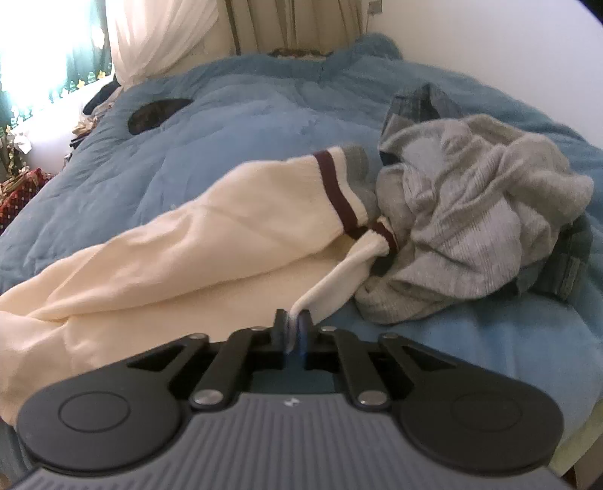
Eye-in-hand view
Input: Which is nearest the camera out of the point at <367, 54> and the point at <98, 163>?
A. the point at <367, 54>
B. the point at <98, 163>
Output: B
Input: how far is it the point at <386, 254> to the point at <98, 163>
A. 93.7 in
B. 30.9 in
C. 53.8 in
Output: B
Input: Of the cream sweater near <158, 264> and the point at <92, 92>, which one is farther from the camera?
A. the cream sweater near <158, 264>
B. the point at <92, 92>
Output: B
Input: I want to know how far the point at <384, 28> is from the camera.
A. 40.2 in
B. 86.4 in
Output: A
